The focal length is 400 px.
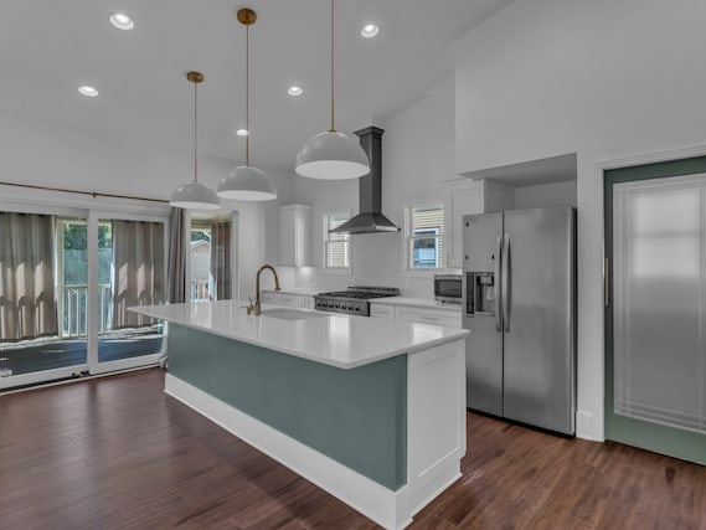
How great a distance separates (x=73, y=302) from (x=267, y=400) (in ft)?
11.0

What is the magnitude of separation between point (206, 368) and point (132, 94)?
287 cm

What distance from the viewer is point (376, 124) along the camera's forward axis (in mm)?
5418

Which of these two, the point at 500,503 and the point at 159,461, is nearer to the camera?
the point at 500,503

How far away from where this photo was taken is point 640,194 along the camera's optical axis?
2.82 m

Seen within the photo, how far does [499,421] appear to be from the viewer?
3406mm

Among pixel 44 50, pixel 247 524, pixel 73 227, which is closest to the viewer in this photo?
pixel 247 524

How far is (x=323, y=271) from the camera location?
6383 mm

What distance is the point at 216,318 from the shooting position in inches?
122

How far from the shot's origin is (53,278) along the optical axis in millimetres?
4707

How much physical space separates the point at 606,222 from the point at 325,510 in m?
2.81

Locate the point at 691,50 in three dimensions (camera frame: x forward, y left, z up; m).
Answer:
(2.56, -2.26, 1.43)

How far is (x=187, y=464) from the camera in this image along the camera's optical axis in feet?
9.03

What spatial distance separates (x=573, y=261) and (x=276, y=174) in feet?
16.2

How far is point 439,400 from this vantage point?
233 centimetres

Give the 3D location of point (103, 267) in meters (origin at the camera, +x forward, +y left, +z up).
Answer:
(5.02, 3.09, -0.03)

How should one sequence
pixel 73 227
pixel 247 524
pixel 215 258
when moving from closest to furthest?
pixel 247 524 < pixel 73 227 < pixel 215 258

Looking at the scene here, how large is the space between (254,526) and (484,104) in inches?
146

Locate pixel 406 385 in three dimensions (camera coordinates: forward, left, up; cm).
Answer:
(211, -29, -65)

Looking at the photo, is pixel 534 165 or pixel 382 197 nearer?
pixel 534 165

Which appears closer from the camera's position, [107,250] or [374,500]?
[374,500]

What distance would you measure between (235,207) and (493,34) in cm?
419

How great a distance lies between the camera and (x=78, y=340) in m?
4.89
